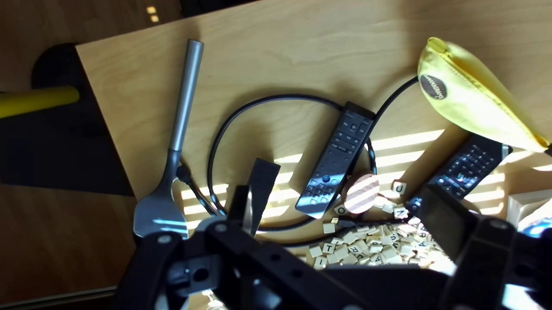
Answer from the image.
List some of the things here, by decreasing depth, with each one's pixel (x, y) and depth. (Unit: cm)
- yellow pole: [11, 104], 87.7 cm
- gray spatula: [157, 211], 49.4 cm
- black remote control: [343, 148], 45.8 cm
- black remote control: [478, 156], 45.5 cm
- yellow zipper pouch: [457, 85], 39.3 cm

